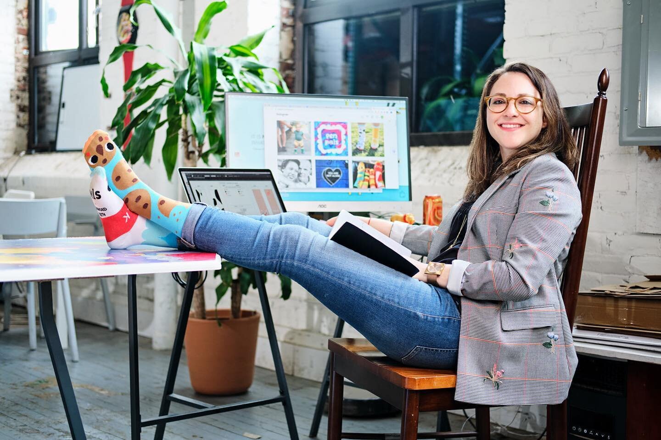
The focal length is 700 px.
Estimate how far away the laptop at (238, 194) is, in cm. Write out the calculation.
Edges: (184, 190), (279, 192)
Actual size ≈ 27.3 cm
Apparent size = √((279 − 184)² + (192 − 190)²) = 95 px
Depth = focal length × actual size / apparent size = 700 × 27.3 / 95 = 201.2 cm
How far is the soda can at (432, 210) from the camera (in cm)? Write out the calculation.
Edges: (432, 195), (432, 225)
Actual size ≈ 9.9 cm
Apparent size = 225 − 195 = 30 px
Depth = focal length × actual size / apparent size = 700 × 9.9 / 30 = 231.0 cm
